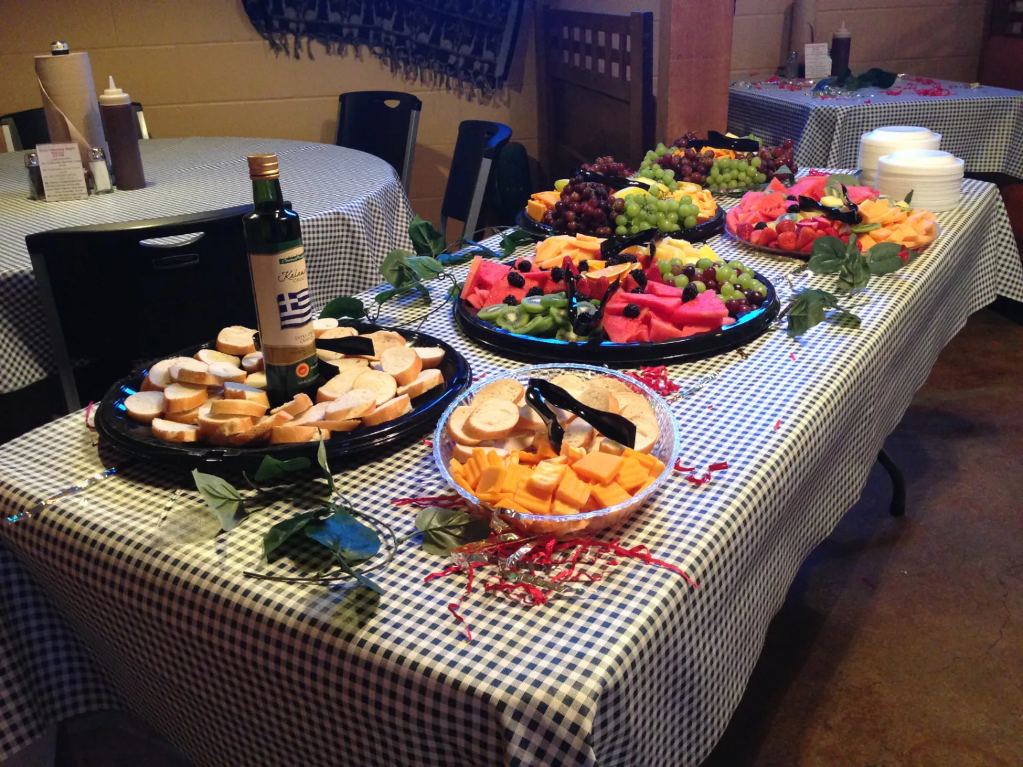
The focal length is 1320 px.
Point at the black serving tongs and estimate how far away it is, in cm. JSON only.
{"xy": [576, 407], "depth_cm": 138.7}
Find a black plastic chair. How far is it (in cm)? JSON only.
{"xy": [139, 291], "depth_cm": 196.5}
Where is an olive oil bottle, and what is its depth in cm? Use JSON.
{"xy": [280, 285], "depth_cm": 142.0}
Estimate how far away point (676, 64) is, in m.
2.834
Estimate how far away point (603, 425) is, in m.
1.380
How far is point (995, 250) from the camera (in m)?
2.572
